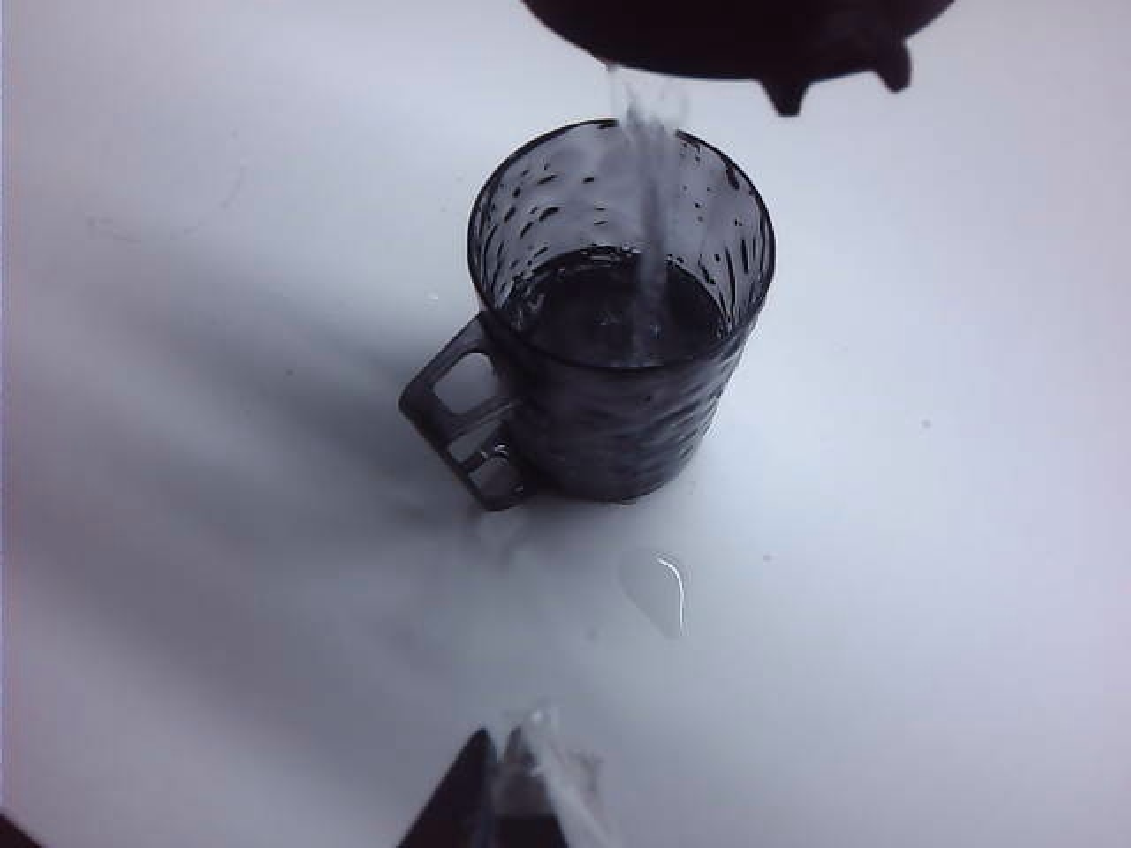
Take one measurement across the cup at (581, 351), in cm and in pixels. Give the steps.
True size ~ 10.8 cm
Opposite edges: (526, 496), (647, 179)
Size in pixels = sqrt((647 - 526)**2 + (496 - 179)**2) = 339 px
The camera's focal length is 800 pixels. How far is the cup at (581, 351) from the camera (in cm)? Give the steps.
Depth = focal length * true size / size in pixels = 800 * 10.8 / 339 = 25.5 cm
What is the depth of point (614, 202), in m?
0.23
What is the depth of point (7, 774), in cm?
23.5
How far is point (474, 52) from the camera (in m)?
0.35
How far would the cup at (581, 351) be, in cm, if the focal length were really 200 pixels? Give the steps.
Depth = focal length * true size / size in pixels = 200 * 10.8 / 339 = 6.4 cm
